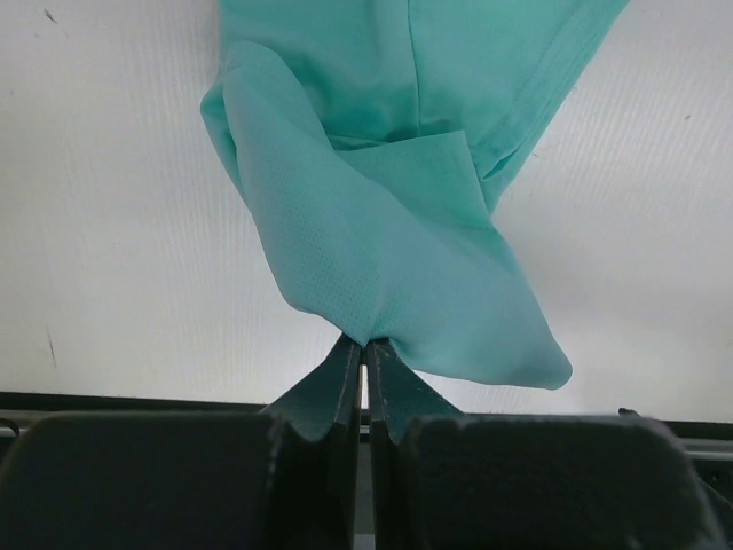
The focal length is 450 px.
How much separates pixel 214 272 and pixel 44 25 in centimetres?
16.6

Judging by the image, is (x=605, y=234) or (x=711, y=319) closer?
(x=605, y=234)

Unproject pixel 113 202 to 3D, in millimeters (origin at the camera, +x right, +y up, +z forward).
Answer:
(-160, 54, 289)

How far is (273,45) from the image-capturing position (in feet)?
0.759

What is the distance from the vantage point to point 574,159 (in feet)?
0.937

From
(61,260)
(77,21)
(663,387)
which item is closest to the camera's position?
(77,21)

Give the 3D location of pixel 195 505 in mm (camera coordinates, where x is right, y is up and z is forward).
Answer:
(-11, -14, 29)

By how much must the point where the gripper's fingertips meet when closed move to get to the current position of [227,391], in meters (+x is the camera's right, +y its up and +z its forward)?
(-0.108, -0.068, 0.215)

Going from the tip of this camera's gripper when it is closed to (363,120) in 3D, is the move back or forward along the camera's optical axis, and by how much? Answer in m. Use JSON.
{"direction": "forward", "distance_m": 0.102}

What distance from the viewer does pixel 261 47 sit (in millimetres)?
221

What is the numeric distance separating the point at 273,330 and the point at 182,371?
8.3 cm

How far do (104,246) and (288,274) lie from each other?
0.226m

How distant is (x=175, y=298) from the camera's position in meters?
0.324

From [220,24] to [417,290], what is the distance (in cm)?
18.9

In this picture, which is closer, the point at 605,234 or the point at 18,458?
the point at 18,458

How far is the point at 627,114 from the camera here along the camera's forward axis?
0.894 feet

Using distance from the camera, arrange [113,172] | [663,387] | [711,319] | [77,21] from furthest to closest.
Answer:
[663,387]
[711,319]
[113,172]
[77,21]

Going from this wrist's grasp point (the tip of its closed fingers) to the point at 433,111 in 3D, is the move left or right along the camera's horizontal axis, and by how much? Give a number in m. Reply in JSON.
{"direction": "right", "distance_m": 0.042}

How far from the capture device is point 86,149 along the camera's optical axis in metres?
0.274

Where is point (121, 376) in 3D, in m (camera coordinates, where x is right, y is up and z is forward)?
(-0.189, -0.071, 0.354)

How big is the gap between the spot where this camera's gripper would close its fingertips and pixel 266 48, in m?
0.160

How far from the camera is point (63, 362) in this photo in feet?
1.136

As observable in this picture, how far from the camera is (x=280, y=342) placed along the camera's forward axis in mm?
344

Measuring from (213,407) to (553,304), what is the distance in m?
0.284

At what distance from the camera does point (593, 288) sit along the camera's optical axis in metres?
0.331

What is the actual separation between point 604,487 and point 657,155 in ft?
1.066
